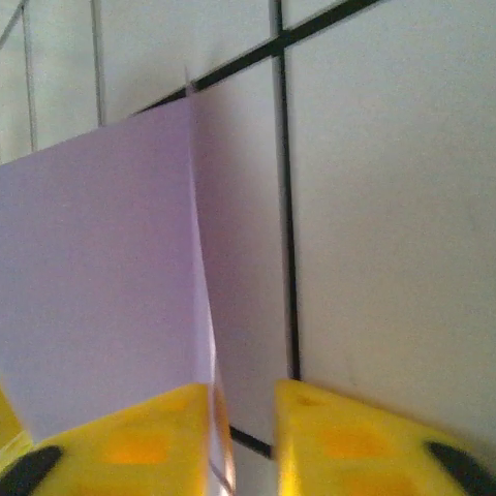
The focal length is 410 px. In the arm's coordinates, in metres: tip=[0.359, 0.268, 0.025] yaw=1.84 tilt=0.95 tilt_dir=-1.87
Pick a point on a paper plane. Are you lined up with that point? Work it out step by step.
Paper plane: pixel (88, 269)
Going straight down, the gripper lands at: (279, 390)
Offset right in the picture ≈ -0.049 m
Offset up in the picture ≈ 0.030 m
Picture right, in the arm's axes = (cos(yaw), sin(yaw)) = (cos(1.84), sin(1.84)) = (-0.266, 0.964)
Picture up, in the arm's axes = (-sin(yaw), cos(yaw)) = (-0.964, -0.266)
Move = offset right × picture right + offset up × picture up = -0.049 × (-0.266, 0.964) + 0.030 × (-0.964, -0.266) = (-0.016, -0.055) m
Goal = tip + move = (0.359, 0.268) + (-0.016, -0.055) = (0.343, 0.213) m
Length of the move = √((-0.016)² + (-0.055)²) = 0.057 m
Lined up (within 0.02 m)? 0.057 ≥ 0.02, so no
